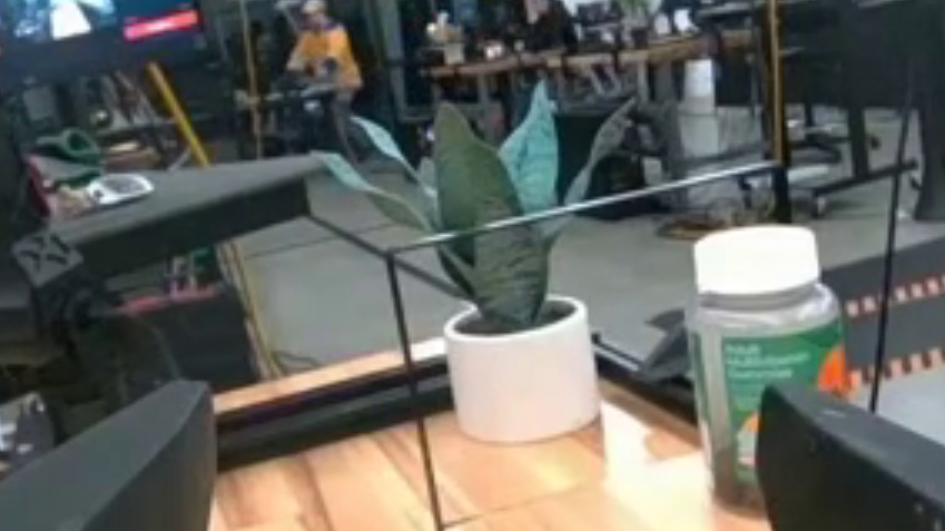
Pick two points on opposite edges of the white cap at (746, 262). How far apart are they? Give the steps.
Real size ≈ 4.8 cm
Endpoints: (696, 262), (816, 262)
Apparent size = 816 - 696 = 120 px
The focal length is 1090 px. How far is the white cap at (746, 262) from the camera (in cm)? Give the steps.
Depth = focal length × real size / apparent size = 1090 × 4.8 / 120 = 43.6 cm
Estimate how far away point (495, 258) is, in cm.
68.9
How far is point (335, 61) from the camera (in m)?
4.729
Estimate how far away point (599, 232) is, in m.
4.355
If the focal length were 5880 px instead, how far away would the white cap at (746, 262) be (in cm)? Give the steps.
Depth = focal length × real size / apparent size = 5880 × 4.8 / 120 = 235.2 cm
